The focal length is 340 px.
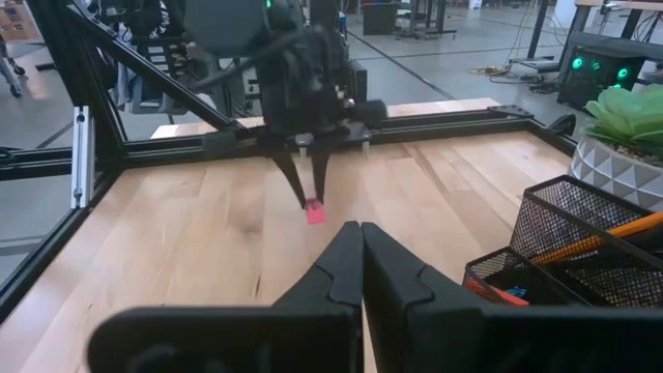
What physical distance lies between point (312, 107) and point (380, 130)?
12.89 inches

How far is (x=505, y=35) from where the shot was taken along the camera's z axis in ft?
15.656

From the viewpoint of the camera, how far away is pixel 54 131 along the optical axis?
263.3cm

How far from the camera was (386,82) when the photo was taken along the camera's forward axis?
3422 millimetres

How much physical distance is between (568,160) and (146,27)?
182.2cm

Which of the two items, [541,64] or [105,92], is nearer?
[105,92]

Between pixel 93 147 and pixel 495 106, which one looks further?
pixel 495 106

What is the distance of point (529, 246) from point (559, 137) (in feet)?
1.184

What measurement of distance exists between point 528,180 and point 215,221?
42.9 centimetres

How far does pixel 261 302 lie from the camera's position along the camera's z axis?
31.2 cm

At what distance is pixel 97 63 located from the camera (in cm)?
48.2

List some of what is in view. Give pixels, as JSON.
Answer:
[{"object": "black wire-mesh organizer", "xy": [580, 244]}]

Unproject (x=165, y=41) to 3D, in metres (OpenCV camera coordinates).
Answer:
(-0.822, -0.715, 1.655)

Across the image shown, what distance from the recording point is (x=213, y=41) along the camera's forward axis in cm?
24.5

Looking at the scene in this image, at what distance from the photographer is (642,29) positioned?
313.8 cm

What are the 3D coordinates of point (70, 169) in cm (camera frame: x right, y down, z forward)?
(-41.5, -2.7, 53.2)

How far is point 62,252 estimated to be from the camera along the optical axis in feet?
1.249

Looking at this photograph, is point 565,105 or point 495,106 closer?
point 495,106
